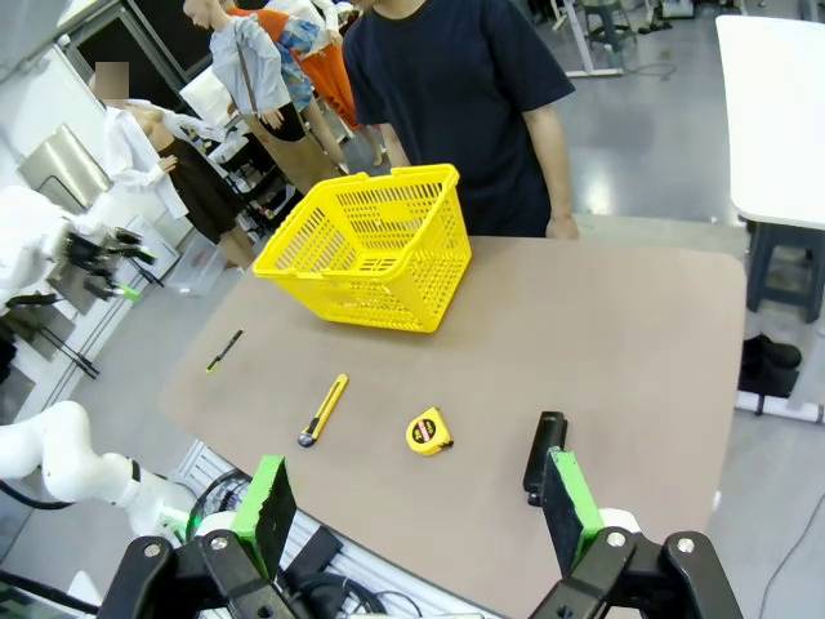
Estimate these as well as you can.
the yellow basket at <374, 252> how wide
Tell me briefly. The true width of the yellow basket at <374, 252> is 382 mm.
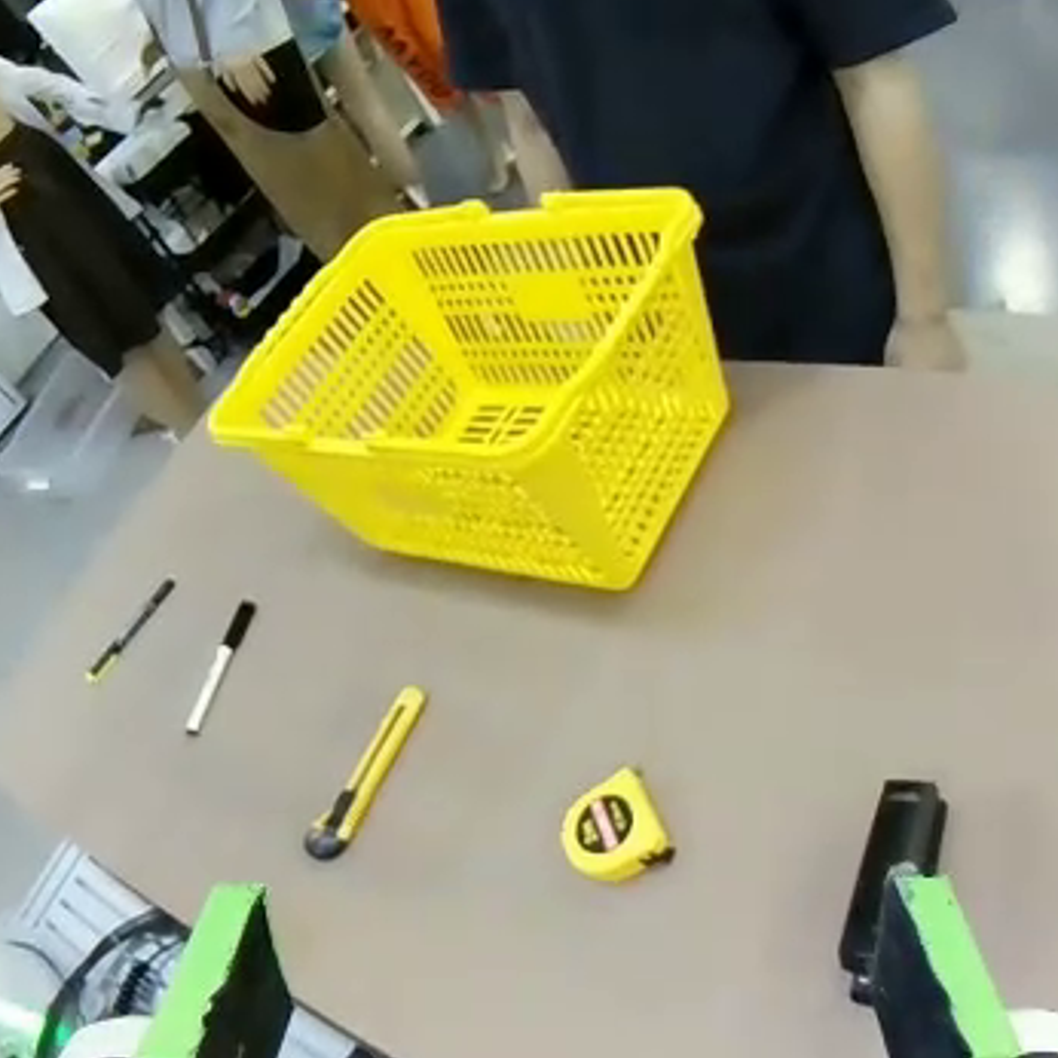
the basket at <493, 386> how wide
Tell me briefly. The true width of the basket at <493, 386> is 391 mm.
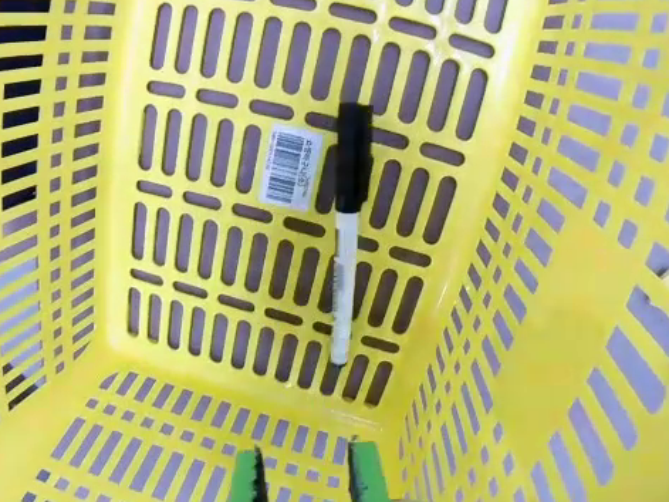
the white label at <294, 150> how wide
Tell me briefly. The true width of the white label at <294, 150> is 25 mm.
